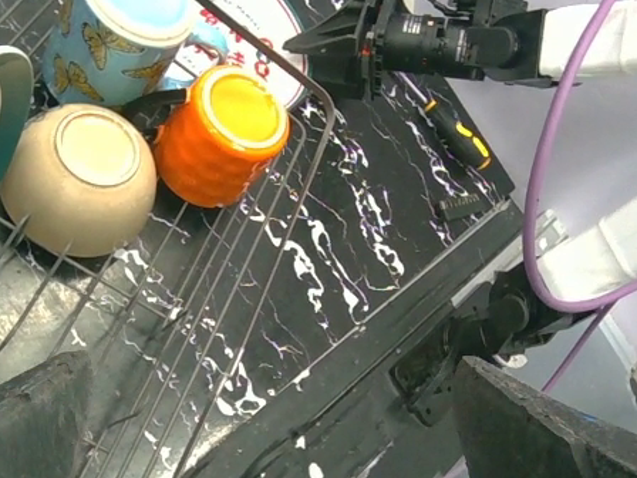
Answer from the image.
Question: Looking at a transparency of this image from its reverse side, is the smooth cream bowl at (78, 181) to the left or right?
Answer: right

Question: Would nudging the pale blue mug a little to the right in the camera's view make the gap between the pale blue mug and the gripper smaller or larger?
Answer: smaller

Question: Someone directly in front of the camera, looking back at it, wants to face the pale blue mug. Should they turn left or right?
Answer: right

